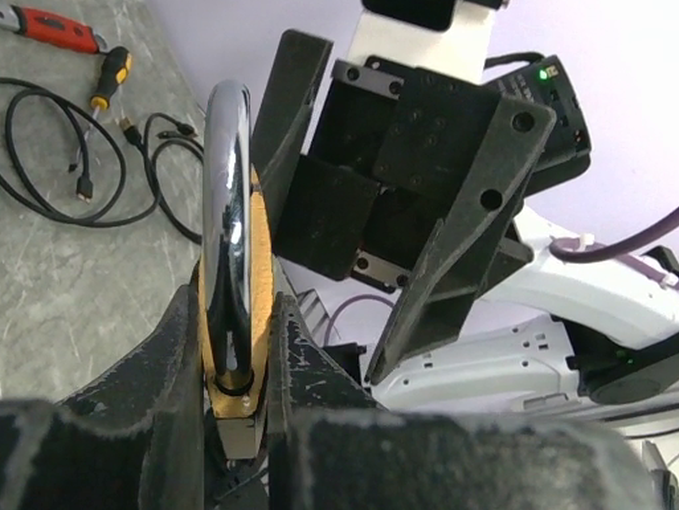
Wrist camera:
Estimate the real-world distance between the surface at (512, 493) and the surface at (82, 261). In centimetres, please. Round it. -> Approximately 53 centimetres.
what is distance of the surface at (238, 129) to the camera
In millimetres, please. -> 109 millimetres or so.
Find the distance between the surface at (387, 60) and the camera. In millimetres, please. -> Estimated at 250 millimetres.
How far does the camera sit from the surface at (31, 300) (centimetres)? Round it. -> The surface at (31, 300) sits about 44 centimetres away.
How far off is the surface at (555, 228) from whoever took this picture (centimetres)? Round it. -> It's 44 centimetres away.
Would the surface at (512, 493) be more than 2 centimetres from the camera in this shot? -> yes
